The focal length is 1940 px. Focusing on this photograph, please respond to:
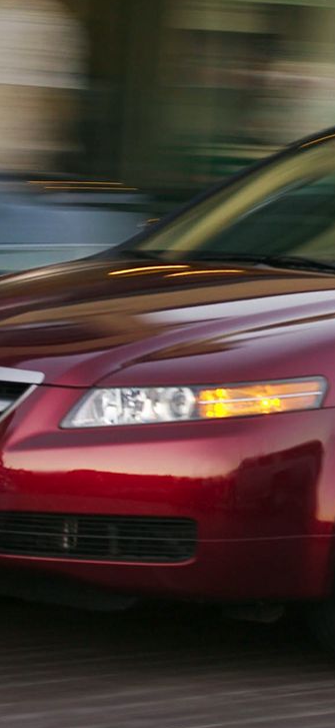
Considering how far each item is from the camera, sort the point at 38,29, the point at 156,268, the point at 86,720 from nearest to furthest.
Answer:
the point at 86,720 < the point at 156,268 < the point at 38,29

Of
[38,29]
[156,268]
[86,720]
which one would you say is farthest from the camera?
[38,29]

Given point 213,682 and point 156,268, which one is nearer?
point 213,682

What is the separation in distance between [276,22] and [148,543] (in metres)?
7.57

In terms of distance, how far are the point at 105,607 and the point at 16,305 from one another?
0.94m

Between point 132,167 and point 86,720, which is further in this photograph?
point 132,167

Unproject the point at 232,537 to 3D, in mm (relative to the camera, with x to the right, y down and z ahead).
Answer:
(156, 414, 4650)

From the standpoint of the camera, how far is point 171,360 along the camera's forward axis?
471 cm

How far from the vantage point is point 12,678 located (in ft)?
15.4

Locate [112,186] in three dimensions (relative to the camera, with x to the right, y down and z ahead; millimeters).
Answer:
(-319, -1026, 11211)

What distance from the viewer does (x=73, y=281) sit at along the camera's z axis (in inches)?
218

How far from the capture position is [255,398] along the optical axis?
467cm

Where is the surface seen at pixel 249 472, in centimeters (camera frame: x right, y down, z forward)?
(20, 26, 463)

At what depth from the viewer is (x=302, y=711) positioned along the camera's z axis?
14.9ft

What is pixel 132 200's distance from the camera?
444 inches

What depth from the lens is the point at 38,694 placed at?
4563 mm

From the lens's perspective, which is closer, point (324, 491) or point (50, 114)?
point (324, 491)

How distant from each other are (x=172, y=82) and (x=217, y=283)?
628 cm

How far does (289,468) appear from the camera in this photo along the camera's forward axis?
184 inches

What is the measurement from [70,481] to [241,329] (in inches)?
23.5

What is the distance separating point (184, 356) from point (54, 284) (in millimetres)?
899

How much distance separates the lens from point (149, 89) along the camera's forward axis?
1138 centimetres

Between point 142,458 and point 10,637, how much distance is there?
0.79 metres
